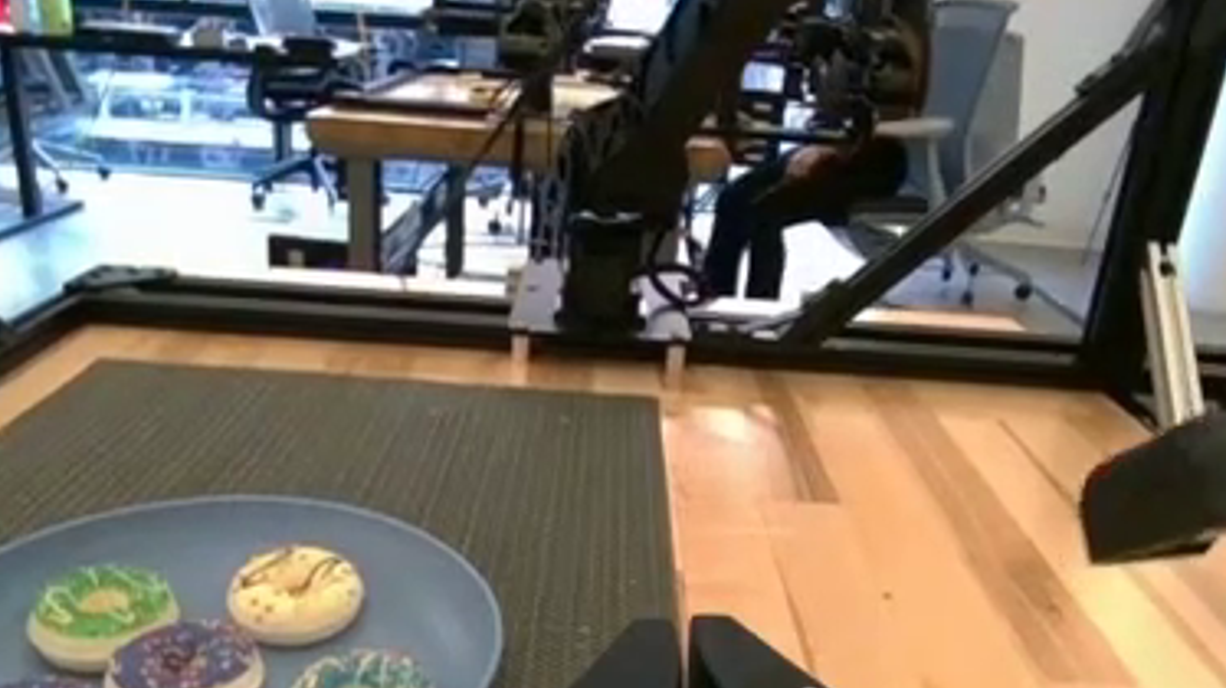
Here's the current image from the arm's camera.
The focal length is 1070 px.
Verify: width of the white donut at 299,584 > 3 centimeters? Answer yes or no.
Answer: yes
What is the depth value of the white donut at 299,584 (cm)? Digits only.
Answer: 40.4
